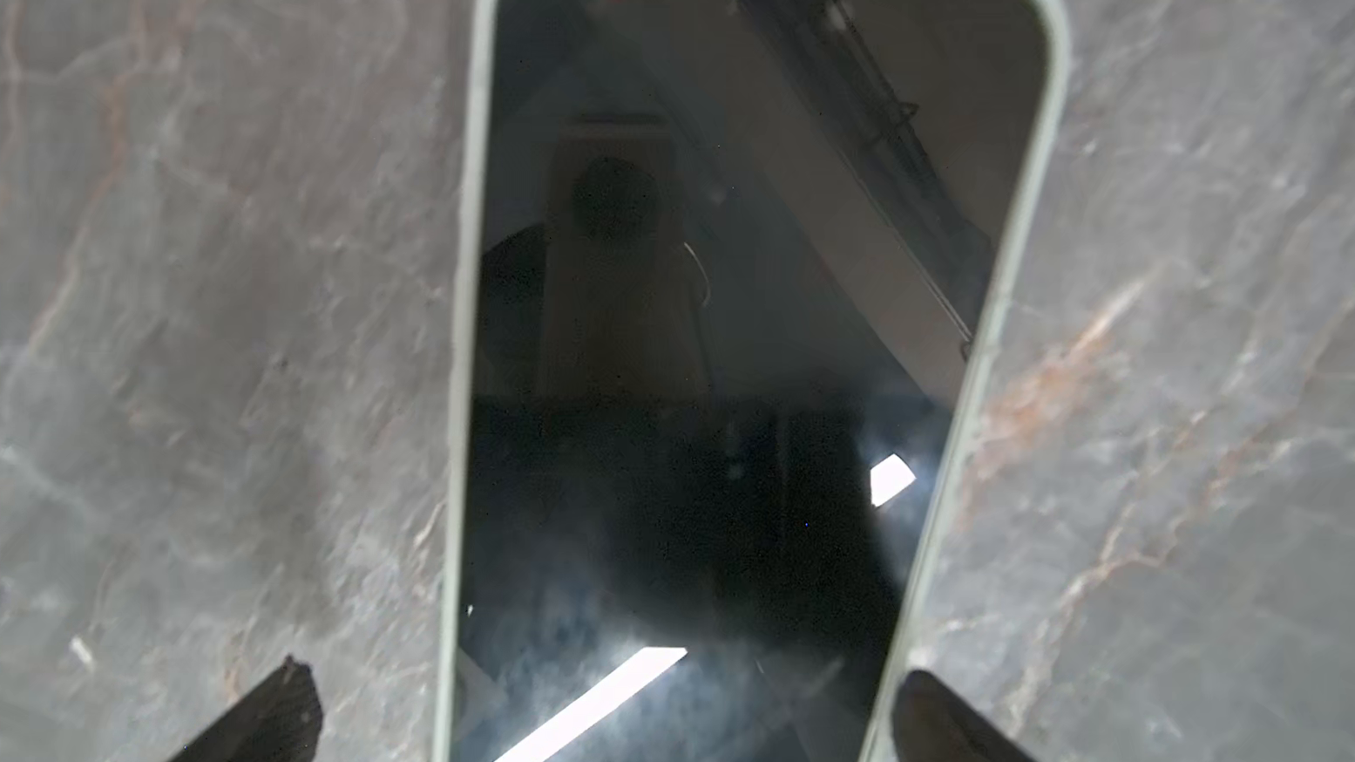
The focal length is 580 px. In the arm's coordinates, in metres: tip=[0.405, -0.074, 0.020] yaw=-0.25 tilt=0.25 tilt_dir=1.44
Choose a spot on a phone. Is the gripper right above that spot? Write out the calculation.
Phone: at (767, 95)
Going straight down, the gripper lands at: (601, 651)
Gap right in the picture: about 0.024 m
Gap up in the picture: about 0.087 m
Picture right, in the arm's axes = (cos(yaw), sin(yaw)) = (cos(-0.25), sin(-0.25)) = (0.969, -0.247)
Picture up, in the arm's axes = (-sin(yaw), cos(yaw)) = (0.247, 0.969)
Move = gap right * picture right + gap up * picture up = 0.024 * (0.969, -0.247) + 0.087 * (0.247, 0.969) = (0.045, 0.078) m
New position = tip + move = (0.405, -0.074) + (0.045, 0.078) = (0.450, 0.004) m
Length of the move = sqrt(0.045^2 + 0.078^2) = 0.090 m
Lined up (within 0.02 m)? 0.090 >= 0.02, so no
